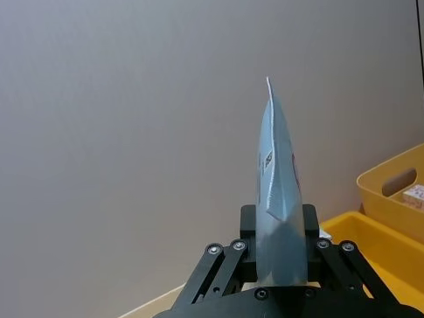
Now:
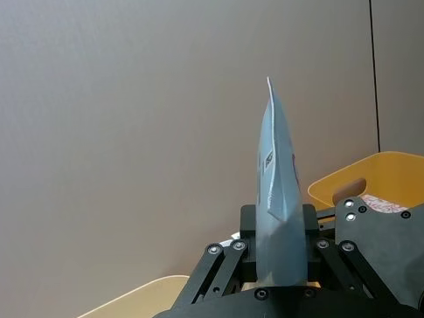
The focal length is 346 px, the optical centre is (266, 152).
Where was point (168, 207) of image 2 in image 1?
[221, 200]
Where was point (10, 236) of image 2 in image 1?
[80, 228]
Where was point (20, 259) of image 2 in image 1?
[89, 250]
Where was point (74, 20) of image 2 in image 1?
[130, 22]
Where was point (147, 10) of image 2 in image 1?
[196, 8]
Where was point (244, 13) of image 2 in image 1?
[289, 4]
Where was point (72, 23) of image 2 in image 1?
[128, 24]
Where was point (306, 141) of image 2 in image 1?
[354, 132]
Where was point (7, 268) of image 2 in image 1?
[78, 258]
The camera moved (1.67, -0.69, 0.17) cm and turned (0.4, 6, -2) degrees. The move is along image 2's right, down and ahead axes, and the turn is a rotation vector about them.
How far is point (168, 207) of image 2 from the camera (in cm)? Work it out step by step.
Match in image 1: (221, 200)
Lens distortion: small
Corrected for the turn = (221, 200) rotated by (-0.4, -6, 2) degrees = (182, 201)
Disparity in x = 182 − 168 = 14 px
Pixels from centre = 182 − 266 = -84 px
Depth = (focal length × move right − pixels from centre × move ahead) ÷ disparity = (346 × 1.67 − (-84) × 0.17) ÷ 14 = (577.82 − (-14.28)) ÷ 14 = 592.1 ÷ 14 = 42.3 cm
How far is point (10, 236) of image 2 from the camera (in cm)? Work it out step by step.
Match in image 1: (80, 228)
Lens distortion: too large to triangulate
Depth by eye ≈ 33.3 cm
